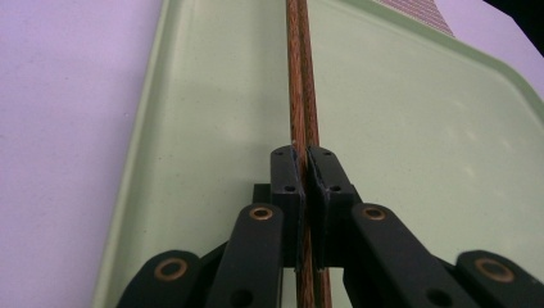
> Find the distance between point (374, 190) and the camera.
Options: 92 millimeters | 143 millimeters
143 millimeters
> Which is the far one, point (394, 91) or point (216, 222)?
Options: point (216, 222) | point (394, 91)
point (394, 91)
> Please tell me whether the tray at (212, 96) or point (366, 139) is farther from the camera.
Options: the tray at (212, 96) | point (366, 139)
point (366, 139)
